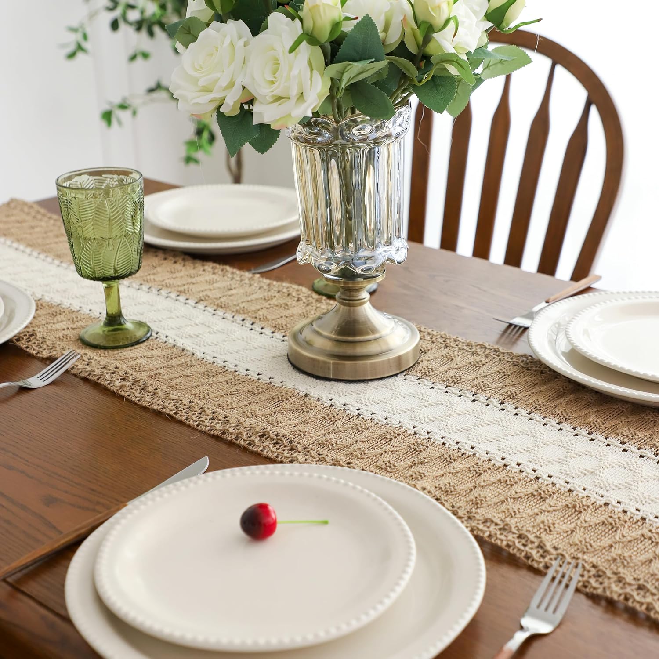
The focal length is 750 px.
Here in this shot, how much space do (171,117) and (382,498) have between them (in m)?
3.13

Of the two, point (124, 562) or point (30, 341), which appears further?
point (30, 341)

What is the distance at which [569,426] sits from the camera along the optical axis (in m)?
0.77

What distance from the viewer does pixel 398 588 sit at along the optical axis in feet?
1.60

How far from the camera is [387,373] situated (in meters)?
0.88

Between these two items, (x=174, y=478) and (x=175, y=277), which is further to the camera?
(x=175, y=277)

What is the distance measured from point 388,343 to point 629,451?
293mm

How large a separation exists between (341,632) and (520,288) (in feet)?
2.49

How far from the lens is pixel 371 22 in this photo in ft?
2.21

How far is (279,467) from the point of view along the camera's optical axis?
638 millimetres

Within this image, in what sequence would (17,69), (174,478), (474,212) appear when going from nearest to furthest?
(174,478), (474,212), (17,69)

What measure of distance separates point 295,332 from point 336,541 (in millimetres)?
406

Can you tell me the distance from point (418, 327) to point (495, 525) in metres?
0.41

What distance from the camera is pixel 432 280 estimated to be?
1153 millimetres

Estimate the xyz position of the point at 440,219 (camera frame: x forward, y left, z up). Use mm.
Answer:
(2506, -372, 368)

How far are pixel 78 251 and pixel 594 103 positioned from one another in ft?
3.14

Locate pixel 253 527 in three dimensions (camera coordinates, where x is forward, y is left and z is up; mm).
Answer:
(560, 57, -149)

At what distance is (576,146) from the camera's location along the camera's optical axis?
139cm

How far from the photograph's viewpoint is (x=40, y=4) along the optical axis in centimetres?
290

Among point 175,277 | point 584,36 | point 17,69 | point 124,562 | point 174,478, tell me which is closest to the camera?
point 124,562

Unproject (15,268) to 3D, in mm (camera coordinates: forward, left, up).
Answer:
(1218, 513, 100)

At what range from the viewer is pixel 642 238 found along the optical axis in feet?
6.74

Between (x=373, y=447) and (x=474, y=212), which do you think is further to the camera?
(x=474, y=212)
